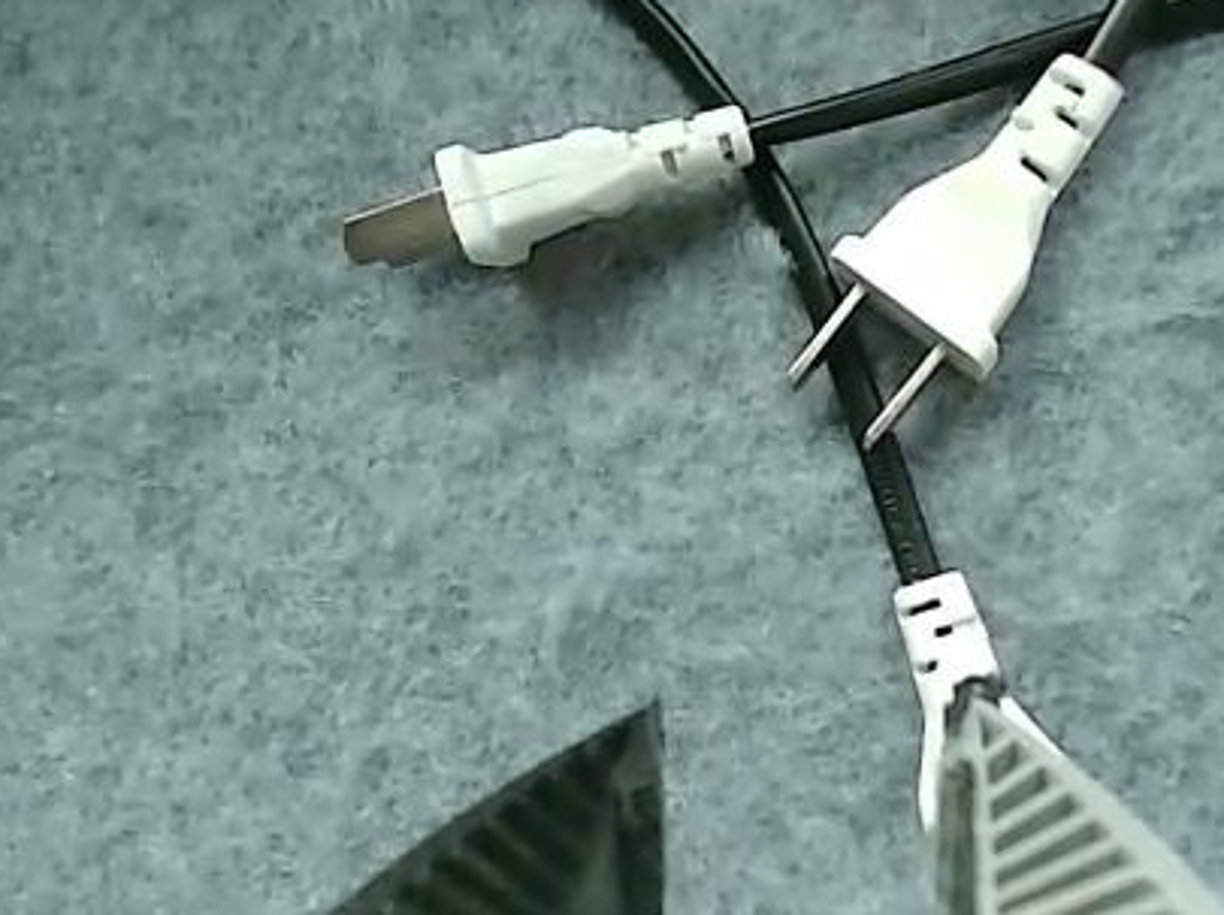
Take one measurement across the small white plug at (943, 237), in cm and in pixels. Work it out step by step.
True size ≈ 1.9 cm
Opposite edges: (889, 211), (1028, 278)
Size in pixels = √((1028 - 889)² + (278 - 211)²) = 154 px
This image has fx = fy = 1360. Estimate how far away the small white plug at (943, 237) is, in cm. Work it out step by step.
Distance from the camera = focal length × true size / size in pixels = 1360 × 1.9 / 154 = 16.8 cm
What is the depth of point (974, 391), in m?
0.175
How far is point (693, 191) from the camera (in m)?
0.184
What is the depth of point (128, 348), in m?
0.203
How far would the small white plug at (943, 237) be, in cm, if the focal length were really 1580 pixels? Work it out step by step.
Distance from the camera = focal length × true size / size in pixels = 1580 × 1.9 / 154 = 19.5 cm
